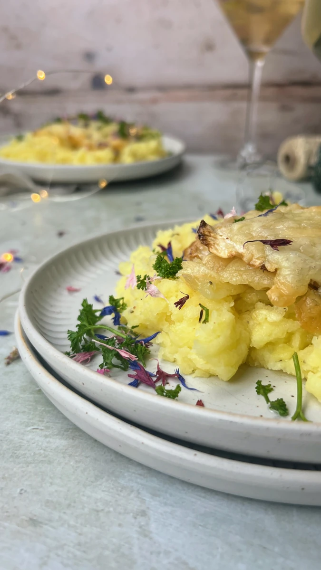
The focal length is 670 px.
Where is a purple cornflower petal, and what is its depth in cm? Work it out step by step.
Pixel: (272, 242)
Endpoints: (243, 243), (291, 242)
Apparent size = √((291 - 243)² + (243 - 242)²) = 48 px
True size ≈ 2.6 cm
Depth = focal length · true size / apparent size = 670 · 2.6 / 48 = 36.3 cm
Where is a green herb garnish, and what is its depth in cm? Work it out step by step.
Pixel: (298, 390)
Endpoints: (296, 352), (300, 419)
Apparent size = √((300 - 296)² + (419 - 352)²) = 67 px
True size ≈ 3.2 cm
Depth = focal length · true size / apparent size = 670 · 3.2 / 67 = 32.0 cm
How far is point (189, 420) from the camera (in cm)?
29.9
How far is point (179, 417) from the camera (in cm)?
30.1
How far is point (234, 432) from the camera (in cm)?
29.6
